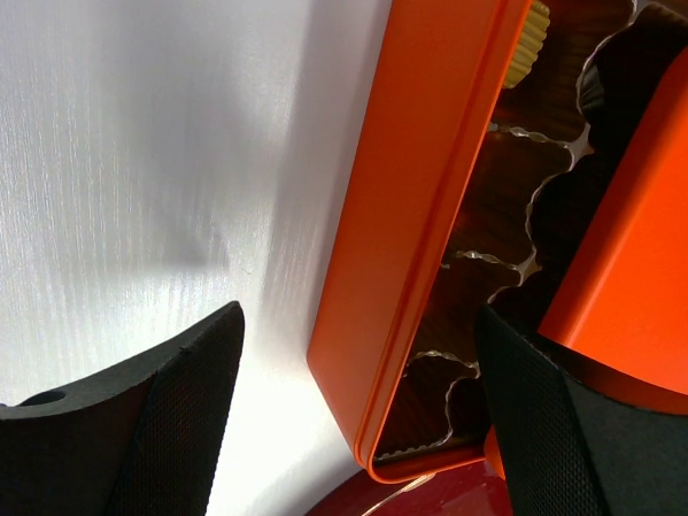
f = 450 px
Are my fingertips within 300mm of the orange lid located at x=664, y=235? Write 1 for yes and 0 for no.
1

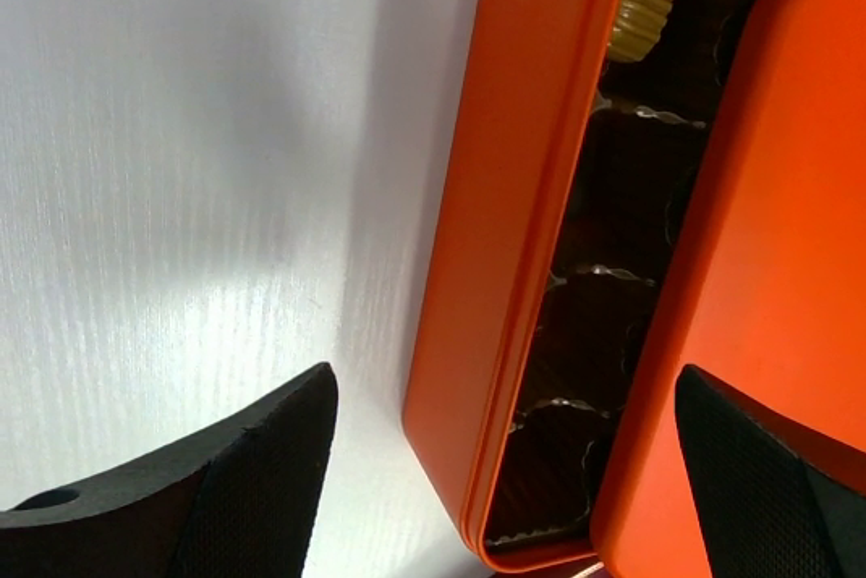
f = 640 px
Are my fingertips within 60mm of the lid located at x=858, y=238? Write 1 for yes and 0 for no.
0

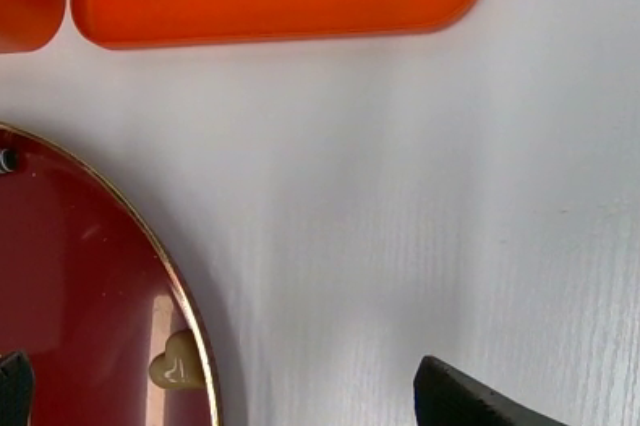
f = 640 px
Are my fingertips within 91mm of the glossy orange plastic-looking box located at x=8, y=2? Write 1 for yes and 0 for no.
0

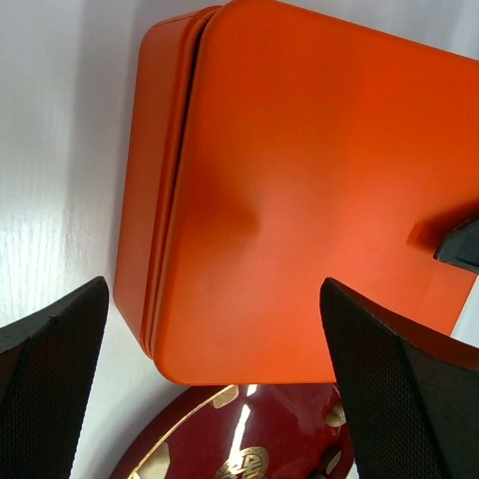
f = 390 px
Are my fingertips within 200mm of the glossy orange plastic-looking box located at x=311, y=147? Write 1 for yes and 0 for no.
1

